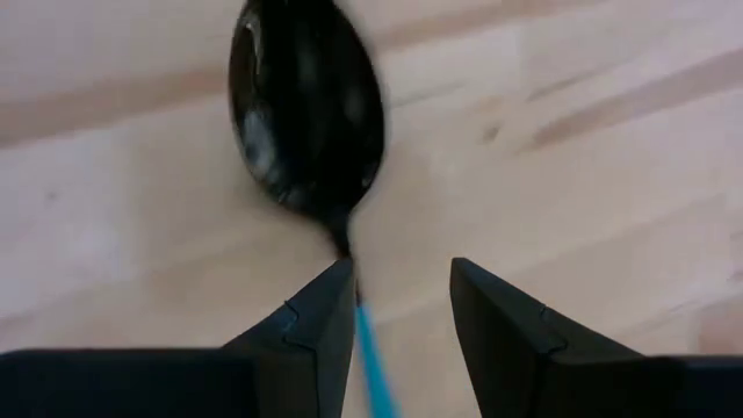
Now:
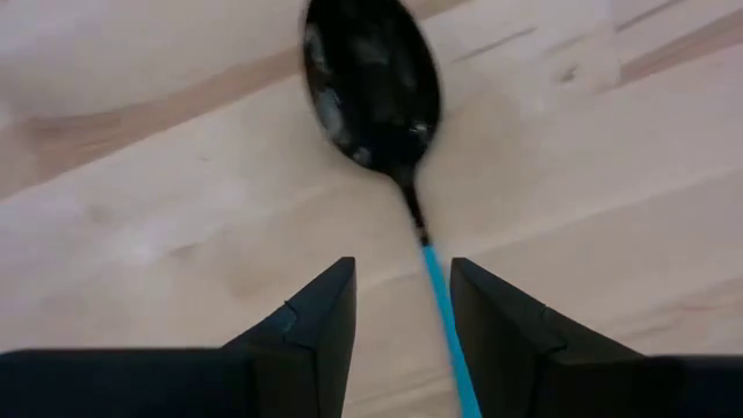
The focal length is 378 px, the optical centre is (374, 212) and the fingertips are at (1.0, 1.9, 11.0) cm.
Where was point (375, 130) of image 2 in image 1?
[315, 163]
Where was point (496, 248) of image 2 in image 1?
[421, 308]
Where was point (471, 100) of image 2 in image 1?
[400, 151]
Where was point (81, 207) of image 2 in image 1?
out of view
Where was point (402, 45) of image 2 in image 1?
[351, 68]
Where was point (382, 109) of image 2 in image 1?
[323, 139]
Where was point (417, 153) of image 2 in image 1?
[358, 195]
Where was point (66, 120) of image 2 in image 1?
out of view
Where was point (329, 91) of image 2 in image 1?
[264, 111]
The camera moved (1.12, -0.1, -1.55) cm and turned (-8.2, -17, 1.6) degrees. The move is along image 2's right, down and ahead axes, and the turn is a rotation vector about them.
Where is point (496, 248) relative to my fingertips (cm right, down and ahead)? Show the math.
Same point in image 1: (421, 308)
Lens distortion: small
With the camera's turn undone = (421, 308) rotated by (8.2, 17, -1.6) degrees = (542, 254)
Disparity in x = 542 - 496 = 46 px
Pixels from centre = 542 - 374 = 168 px
Depth = (focal length * move right - pixels from centre * move ahead) / disparity = (378 * 1.12 - 168 * (-1.55)) / 46 = (423.36 - (-260.4)) / 46 = 683.76 / 46 = 14.9 cm
Right of the camera = (x - centre x) * depth / focal length = (496 - 374) * 14.9 / 378 = 4.8 cm
Down from the camera = (y - centre y) * depth / focal length = (248 - 212) * 14.9 / 378 = 1.4 cm
Offset = (right, down, depth) - fingertips = (4.8, 1.4, 14.9) - (1.0, 1.9, 11.0) = (3.8, -0.5, 3.9) cm
Between the fingers? no
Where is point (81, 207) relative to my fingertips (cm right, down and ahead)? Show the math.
Same point in image 1: out of view, so can't triangulate
Depth by eye ~ 14.0 cm
Right of the camera = (x - centre x) * depth / focal length = (81 - 374) * 14.0 / 378 = -10.9 cm
Down from the camera = (y - centre y) * depth / focal length = (207 - 212) * 14.0 / 378 = -0.2 cm
Offset = (right, down, depth) - fingertips = (-10.9, -0.2, 14.0) - (1.0, 1.9, 11.0) = (-11.9, -2.1, 3.0) cm
Between the fingers? no
